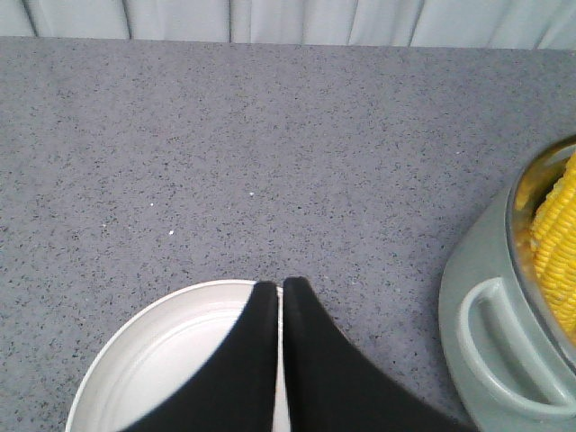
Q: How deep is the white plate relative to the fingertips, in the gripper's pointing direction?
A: 16.6 centimeters.
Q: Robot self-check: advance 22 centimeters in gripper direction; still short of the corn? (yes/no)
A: No.
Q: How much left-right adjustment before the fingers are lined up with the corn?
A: Right: 16.0 centimeters.
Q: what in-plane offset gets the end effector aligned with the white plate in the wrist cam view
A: Left: 7.6 centimeters / down: 14.6 centimeters.
